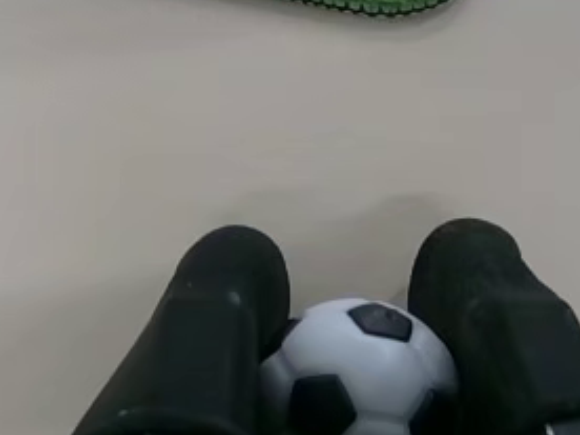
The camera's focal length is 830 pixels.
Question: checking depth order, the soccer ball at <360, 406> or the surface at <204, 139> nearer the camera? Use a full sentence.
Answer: Looking at the soccer ball at <360, 406> and the surface at <204, 139>, the camera sits closer to the soccer ball at <360, 406>.

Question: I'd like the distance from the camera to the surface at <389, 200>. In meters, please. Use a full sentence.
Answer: The surface at <389, 200> has a depth from the camera of 0.117 meters.

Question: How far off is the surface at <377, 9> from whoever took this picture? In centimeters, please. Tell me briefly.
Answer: The surface at <377, 9> is at a depth of 14.0 centimeters.

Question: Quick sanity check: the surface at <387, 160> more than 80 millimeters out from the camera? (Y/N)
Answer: Y.

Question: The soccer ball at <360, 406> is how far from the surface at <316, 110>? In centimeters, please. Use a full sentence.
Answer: A string stretched from the surface at <316, 110> to the soccer ball at <360, 406> would measure 6.3 centimeters.

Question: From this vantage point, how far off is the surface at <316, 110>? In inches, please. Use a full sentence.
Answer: The camera sees the surface at <316, 110> at a depth of 5.0 inches.

